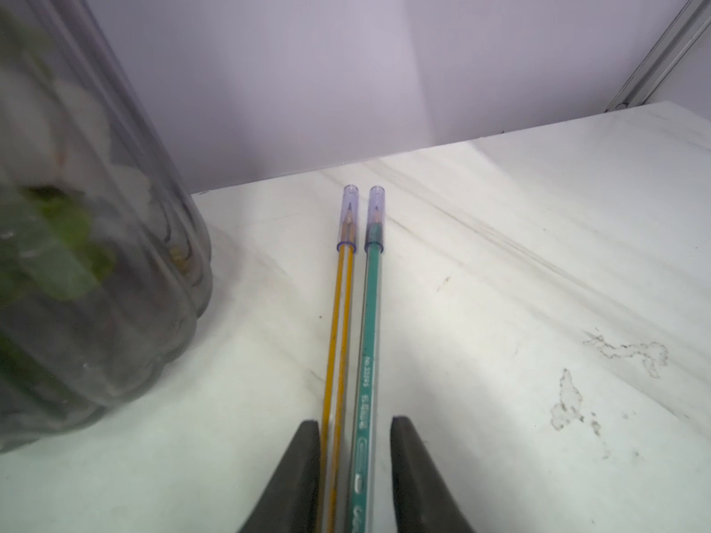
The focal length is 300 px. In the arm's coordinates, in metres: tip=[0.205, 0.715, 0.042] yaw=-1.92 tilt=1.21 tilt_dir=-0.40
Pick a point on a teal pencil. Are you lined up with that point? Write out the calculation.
Teal pencil: pixel (359, 514)
Where the gripper would land if lowered straight down: (347, 448)
Gap right in the picture: about 0.004 m
Gap up in the picture: about -0.018 m
Picture right, in the arm's axes = (cos(yaw), sin(yaw)) = (cos(-1.92), sin(-1.92)) = (-0.342, -0.940)
Picture up, in the arm's axes = (-sin(yaw), cos(yaw)) = (0.940, -0.342)
Move = gap right * picture right + gap up * picture up = 0.004 * (-0.342, -0.940) + (-0.018) * (0.940, -0.342) = (-0.018, 0.002) m
Target = tip + move = (0.205, 0.715) + (-0.018, 0.002) = (0.187, 0.717) m
Distance to move = sqrt((-0.018)^2 + 0.002^2) = 0.018 m
Lined up (within 0.02 m)? 0.018 < 0.02, so yes
